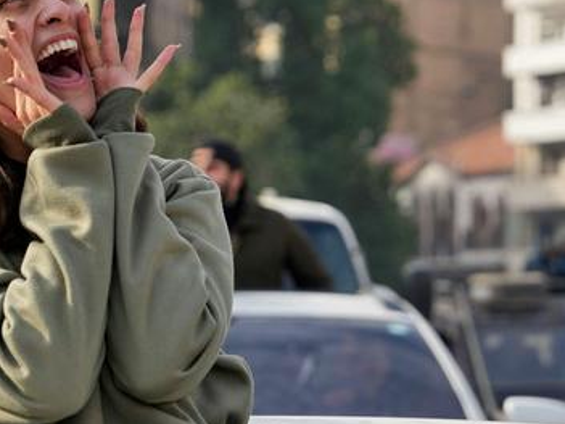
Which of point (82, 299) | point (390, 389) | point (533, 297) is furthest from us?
point (533, 297)

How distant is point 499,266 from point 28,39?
1759cm

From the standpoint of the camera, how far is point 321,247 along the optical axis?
16584 mm

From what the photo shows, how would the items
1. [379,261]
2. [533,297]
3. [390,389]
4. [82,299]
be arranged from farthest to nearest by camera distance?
[379,261]
[533,297]
[390,389]
[82,299]

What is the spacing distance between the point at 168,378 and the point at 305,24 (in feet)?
217

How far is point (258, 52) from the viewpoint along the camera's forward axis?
72.2 m

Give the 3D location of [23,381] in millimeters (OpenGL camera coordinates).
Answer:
(-326, -212, -3380)

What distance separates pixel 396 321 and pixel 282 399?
0.79m

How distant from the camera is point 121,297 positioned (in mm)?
3438

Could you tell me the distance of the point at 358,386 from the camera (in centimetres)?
854

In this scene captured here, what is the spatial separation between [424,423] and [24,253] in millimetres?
702

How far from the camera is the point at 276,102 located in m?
67.3

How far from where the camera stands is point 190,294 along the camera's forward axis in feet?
11.3

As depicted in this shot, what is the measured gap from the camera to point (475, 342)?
54.5 ft

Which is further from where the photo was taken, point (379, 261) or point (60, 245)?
point (379, 261)

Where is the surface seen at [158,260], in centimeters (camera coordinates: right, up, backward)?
(-16, -6, -345)

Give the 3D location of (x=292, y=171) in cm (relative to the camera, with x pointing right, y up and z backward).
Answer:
(23, 97, -6517)

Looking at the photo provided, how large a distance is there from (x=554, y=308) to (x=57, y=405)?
13.9m

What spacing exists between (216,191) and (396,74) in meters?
69.9

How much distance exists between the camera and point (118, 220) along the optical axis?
3.47 m

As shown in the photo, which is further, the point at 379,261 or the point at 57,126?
the point at 379,261

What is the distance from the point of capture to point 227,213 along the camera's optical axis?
1102 cm

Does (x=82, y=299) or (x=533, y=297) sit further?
(x=533, y=297)
